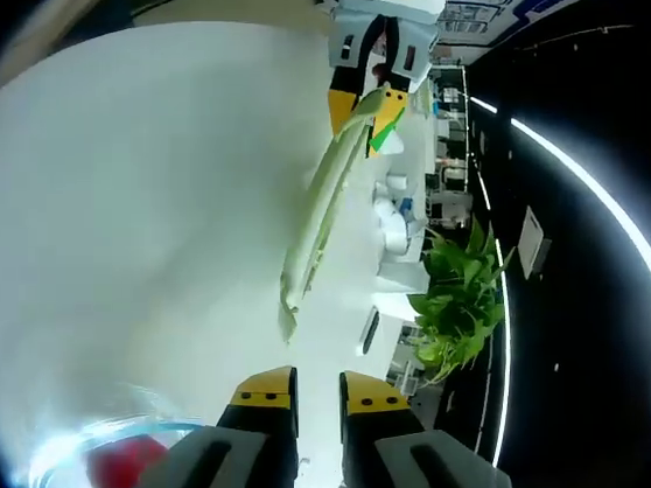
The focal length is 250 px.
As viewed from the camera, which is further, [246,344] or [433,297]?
[433,297]

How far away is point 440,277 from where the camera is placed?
0.470m

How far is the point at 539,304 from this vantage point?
2.561 m

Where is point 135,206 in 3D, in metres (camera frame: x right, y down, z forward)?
(-0.107, -0.023, 0.109)

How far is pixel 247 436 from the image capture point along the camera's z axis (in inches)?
2.08

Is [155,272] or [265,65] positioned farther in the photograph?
[265,65]

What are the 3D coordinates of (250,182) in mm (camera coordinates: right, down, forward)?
(-62, -51, 193)

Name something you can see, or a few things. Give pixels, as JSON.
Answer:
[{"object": "lid", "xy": [320, 217]}, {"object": "tomato", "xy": [119, 468]}]

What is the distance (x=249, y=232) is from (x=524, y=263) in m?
4.532

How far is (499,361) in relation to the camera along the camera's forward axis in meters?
3.383

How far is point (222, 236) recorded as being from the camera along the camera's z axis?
0.173m

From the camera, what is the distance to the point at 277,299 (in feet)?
0.789

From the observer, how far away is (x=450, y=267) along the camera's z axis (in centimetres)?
44.4

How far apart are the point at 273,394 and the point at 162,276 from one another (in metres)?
0.103

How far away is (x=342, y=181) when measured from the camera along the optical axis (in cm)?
14.6

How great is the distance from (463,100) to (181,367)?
23.290ft

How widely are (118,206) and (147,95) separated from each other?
0.068m

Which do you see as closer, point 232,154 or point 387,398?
point 387,398
